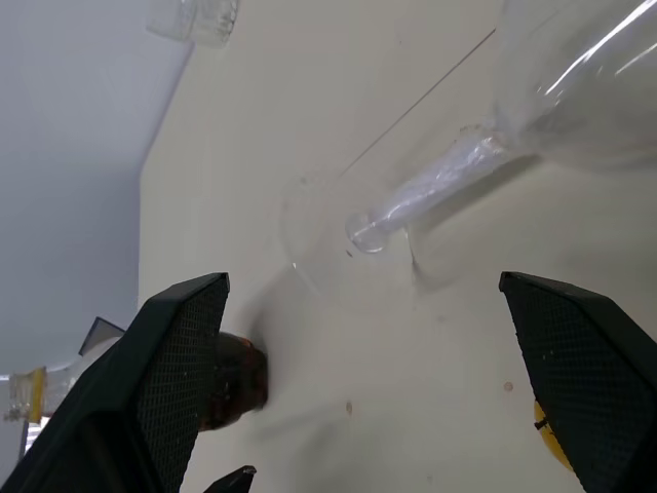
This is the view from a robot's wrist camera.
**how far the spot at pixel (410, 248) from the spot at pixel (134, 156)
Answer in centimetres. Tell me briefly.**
Roughly 68.3 centimeters in a straight line.

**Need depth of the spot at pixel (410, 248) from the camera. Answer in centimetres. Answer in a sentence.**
Its depth is about 20.2 centimeters.

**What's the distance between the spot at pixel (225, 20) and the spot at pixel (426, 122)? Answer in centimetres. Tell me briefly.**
Somewhere around 33.5 centimeters.

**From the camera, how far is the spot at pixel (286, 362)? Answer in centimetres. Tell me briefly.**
Estimated at 28.5 centimeters.

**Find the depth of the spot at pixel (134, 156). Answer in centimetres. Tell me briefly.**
Looks like 74.2 centimeters.

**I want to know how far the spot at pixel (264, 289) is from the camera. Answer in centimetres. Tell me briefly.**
Around 31.9 centimeters.

